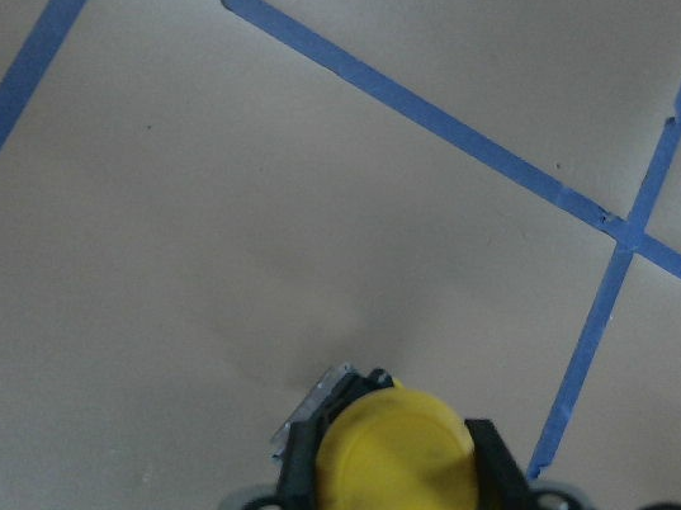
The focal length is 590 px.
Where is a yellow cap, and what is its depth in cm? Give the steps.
Location: (397, 480)
Edges: (316, 468), (474, 468)
Size in the image = 474 - 316 = 158 px
Actual size ≈ 3.7 cm
Depth = focal length × actual size / size in the image = 590 × 3.7 / 158 = 13.8 cm
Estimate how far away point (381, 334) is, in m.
0.237
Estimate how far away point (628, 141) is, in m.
0.268
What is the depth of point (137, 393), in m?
0.214
